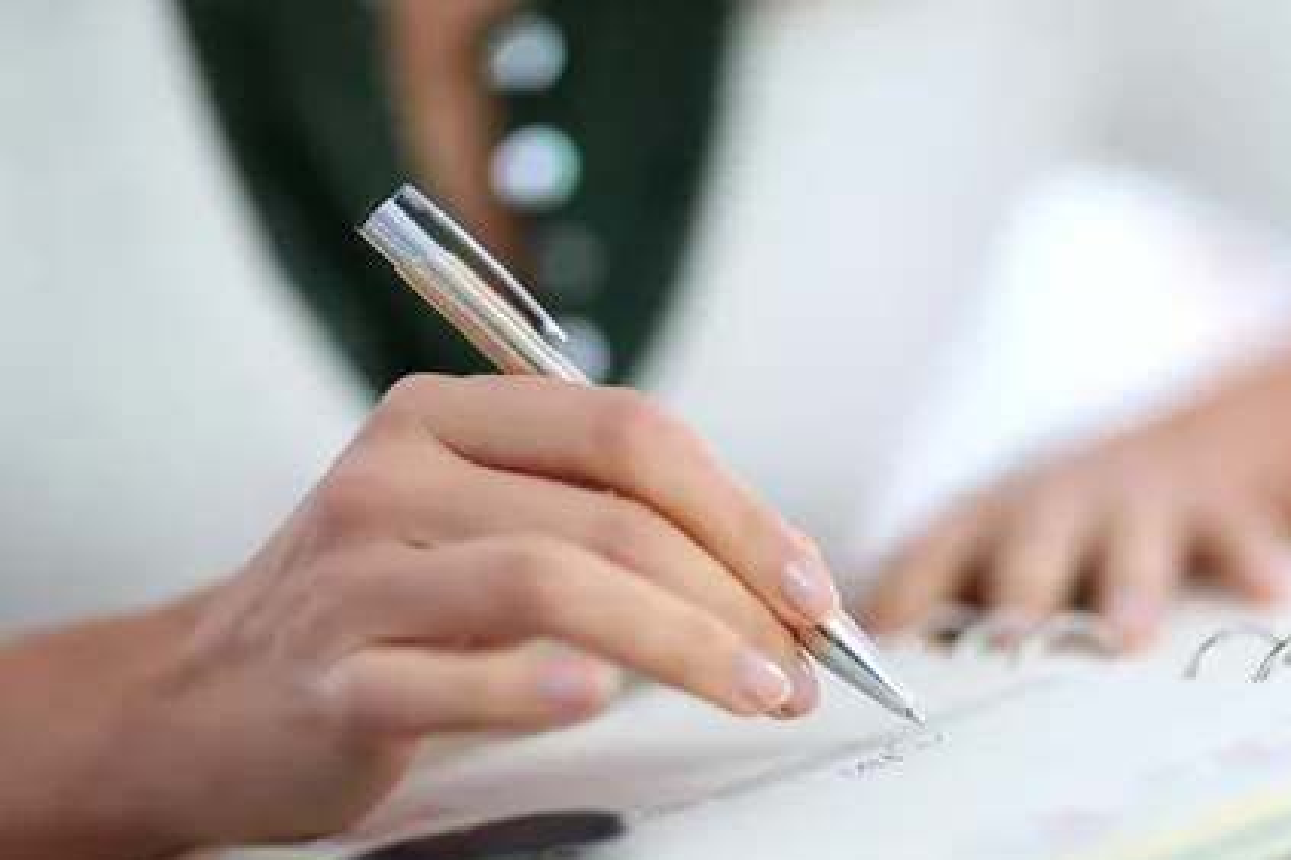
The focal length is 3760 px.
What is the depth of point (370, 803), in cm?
64.5
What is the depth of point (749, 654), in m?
0.621
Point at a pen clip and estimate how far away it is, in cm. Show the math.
Location: (477, 260)
Edge pixels: (398, 190), (566, 340)
Span in the image = √((566 − 398)² + (340 − 190)²) = 225 px
Real span ≈ 3.9 cm
Depth = focal length × real span ÷ span in the image = 3760 × 3.9 ÷ 225 = 65.2 cm
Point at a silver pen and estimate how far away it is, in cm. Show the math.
Location: (535, 352)
Edge pixels: (376, 205), (920, 718)
Span in the image = √((920 − 376)² + (718 − 205)²) = 748 px
Real span ≈ 12.9 cm
Depth = focal length × real span ÷ span in the image = 3760 × 12.9 ÷ 748 = 64.8 cm
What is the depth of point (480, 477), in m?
0.638
